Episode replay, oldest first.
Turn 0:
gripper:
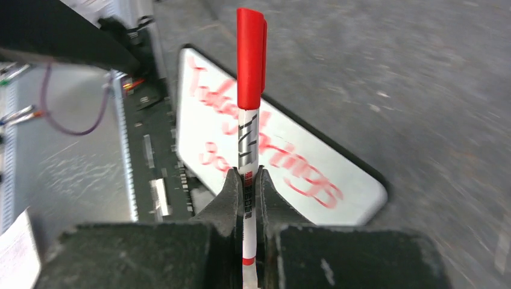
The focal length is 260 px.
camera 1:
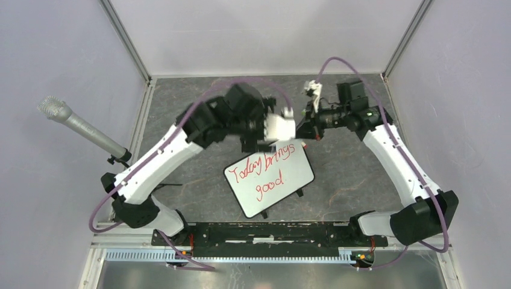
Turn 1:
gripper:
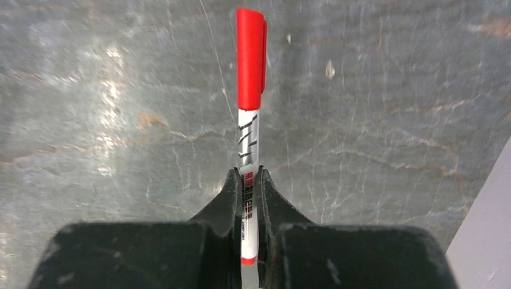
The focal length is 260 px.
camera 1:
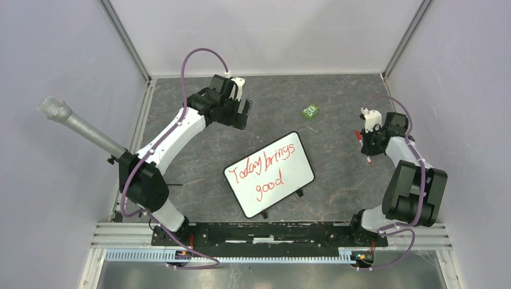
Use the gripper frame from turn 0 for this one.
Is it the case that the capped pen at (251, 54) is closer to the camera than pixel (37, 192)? yes
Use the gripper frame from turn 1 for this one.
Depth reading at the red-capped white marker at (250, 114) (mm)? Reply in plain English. The red-capped white marker at (250, 114) has a depth from the camera of 117 millimeters.
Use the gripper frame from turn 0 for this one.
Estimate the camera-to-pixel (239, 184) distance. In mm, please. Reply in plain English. From where the picture was taken, pixel (239, 184) is about 112 millimeters away.
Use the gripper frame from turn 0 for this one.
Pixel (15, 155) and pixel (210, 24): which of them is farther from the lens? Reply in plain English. In terms of distance to the camera, between pixel (15, 155) and pixel (210, 24) the larger belongs to pixel (15, 155).
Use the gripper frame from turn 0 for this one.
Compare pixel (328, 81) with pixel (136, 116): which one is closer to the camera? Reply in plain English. When pixel (328, 81) and pixel (136, 116) are compared by distance to the camera, the closer is pixel (328, 81).
